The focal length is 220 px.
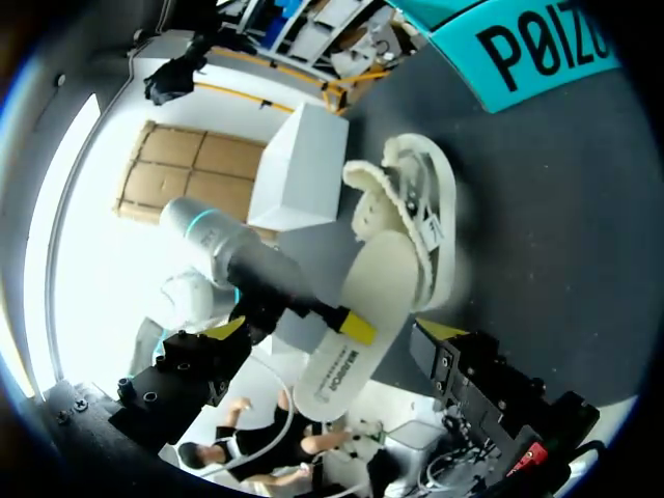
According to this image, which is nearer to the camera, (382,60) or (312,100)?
(382,60)

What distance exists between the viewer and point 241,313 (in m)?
0.217

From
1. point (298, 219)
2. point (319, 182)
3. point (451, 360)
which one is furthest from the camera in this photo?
point (298, 219)

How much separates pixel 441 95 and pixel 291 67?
7.504 feet

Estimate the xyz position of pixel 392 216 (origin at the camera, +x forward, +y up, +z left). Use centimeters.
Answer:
(29.0, 4.1, -8.3)

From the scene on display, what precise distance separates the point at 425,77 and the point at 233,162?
1531mm

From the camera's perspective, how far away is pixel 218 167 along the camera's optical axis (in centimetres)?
142.1

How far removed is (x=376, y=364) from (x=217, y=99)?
237.3cm

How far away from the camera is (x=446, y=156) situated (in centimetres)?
28.0

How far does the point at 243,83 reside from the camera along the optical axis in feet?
5.397

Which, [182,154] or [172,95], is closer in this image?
[172,95]

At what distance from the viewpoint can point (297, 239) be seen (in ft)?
2.283

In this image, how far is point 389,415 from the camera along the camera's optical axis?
1.025 metres

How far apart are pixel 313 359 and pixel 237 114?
2.162m

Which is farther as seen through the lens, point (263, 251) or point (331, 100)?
point (331, 100)

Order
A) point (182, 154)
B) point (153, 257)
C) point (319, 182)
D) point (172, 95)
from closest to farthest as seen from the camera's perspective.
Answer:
point (319, 182) → point (172, 95) → point (153, 257) → point (182, 154)

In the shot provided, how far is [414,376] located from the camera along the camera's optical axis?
0.873 feet

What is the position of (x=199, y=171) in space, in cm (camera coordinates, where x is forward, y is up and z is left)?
(134.6, 55.0, 97.0)

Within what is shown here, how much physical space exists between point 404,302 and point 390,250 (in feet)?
0.208

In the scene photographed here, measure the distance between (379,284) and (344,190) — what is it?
0.316 meters

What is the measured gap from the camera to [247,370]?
1.444 m

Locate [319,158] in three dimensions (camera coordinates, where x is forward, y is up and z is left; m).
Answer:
(0.493, 0.209, 0.030)

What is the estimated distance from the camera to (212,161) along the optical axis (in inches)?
55.18
